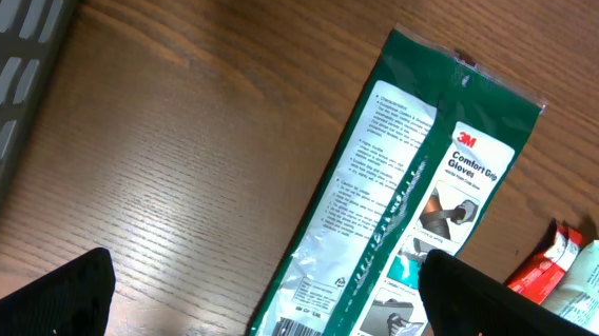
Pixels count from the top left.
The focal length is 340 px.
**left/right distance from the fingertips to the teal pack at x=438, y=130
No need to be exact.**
Right by 13 centimeters.

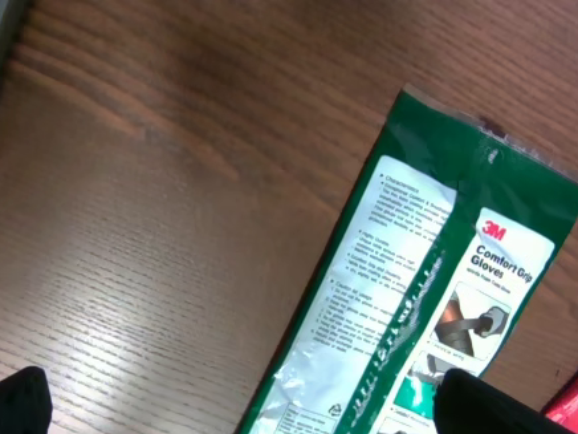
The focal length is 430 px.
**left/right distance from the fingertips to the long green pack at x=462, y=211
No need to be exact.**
Right by 13 centimeters.

